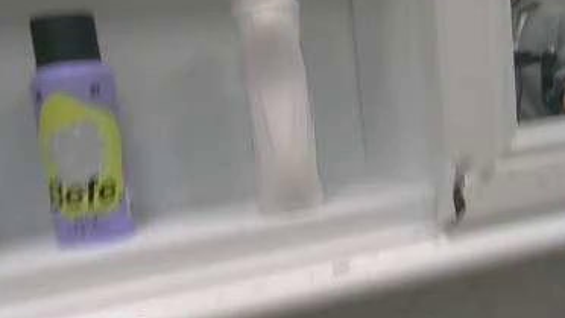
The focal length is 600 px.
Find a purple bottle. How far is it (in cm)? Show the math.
Pixel: (75, 87)
Edge pixels: (64, 14), (93, 240)
Apparent size = √((93 - 64)² + (240 - 14)²) = 228 px
Actual size ≈ 11.7 cm
Distance from the camera = focal length × actual size / apparent size = 600 × 11.7 / 228 = 30.8 cm
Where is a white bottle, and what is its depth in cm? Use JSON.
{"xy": [266, 8], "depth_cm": 31.8}
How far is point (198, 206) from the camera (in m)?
0.394
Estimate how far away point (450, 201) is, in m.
0.329
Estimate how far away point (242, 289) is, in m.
0.308
